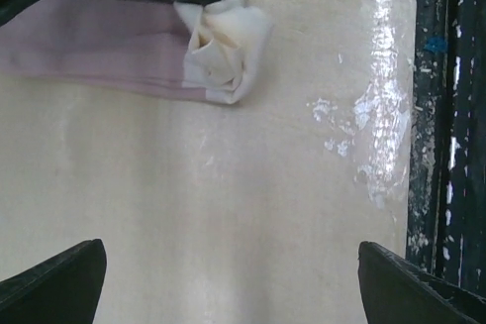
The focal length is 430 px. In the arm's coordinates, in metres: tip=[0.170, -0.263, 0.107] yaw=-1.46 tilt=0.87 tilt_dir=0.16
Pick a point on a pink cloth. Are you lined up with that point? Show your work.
Pink cloth: pixel (104, 42)
Going straight down, the gripper lands at: (246, 227)
Error right in the picture ≈ -0.082 m
Error up in the picture ≈ 0.106 m
Picture right, in the arm's axes = (cos(yaw), sin(yaw)) = (cos(-1.46), sin(-1.46)) = (0.111, -0.994)
Picture up, in the arm's axes = (-sin(yaw), cos(yaw)) = (0.994, 0.111)
Move = error right × picture right + error up × picture up = -0.082 × (0.111, -0.994) + 0.106 × (0.994, 0.111) = (0.096, 0.093) m
New position = tip + move = (0.170, -0.263) + (0.096, 0.093) = (0.266, -0.170) m
Length of the move = √(0.096² + 0.093²) = 0.134 m
Lined up (within 0.02 m)? 0.134 ≥ 0.02, so no
